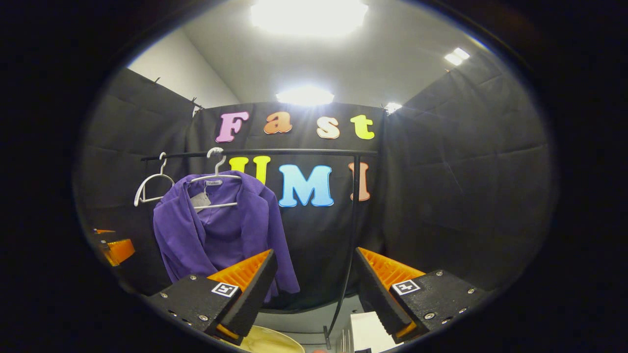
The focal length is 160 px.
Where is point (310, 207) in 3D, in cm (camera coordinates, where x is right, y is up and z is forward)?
(-3.0, -20.8, 103.2)

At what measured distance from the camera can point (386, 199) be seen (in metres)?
1.071

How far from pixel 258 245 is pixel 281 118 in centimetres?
107.6

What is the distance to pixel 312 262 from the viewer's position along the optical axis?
3.252 ft

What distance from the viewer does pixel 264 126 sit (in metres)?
1.133

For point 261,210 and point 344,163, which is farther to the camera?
point 344,163

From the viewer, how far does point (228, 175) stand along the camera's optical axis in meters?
0.412

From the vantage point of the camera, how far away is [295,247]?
3.190ft

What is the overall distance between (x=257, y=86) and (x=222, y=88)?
1.996 ft

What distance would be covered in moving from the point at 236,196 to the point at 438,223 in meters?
0.921

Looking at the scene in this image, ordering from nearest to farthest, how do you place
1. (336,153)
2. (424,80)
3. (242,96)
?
(336,153) → (424,80) → (242,96)

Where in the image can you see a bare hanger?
(150, 187)

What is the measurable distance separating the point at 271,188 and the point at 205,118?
0.985 metres

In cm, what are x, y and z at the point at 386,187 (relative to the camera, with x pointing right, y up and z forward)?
(53.8, -5.8, 109.3)

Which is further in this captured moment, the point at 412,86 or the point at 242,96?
the point at 242,96

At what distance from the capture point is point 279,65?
61.53 inches

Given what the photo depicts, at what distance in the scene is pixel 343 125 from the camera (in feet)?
3.893

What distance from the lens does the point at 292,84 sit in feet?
6.728
